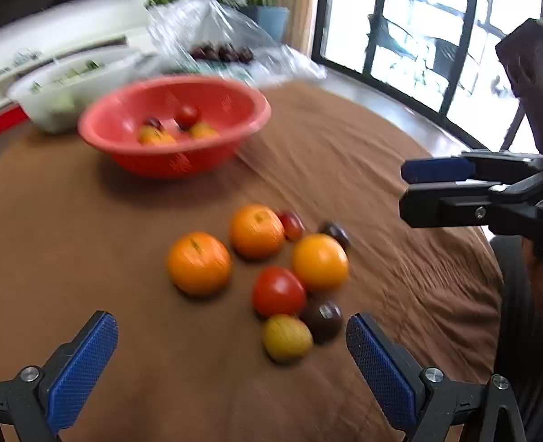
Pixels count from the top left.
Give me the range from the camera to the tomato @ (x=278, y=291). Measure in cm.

16.8 cm.

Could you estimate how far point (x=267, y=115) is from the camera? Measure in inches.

10.3 in.

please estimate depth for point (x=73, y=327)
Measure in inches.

5.8 in.

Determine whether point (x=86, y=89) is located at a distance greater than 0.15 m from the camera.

Yes.

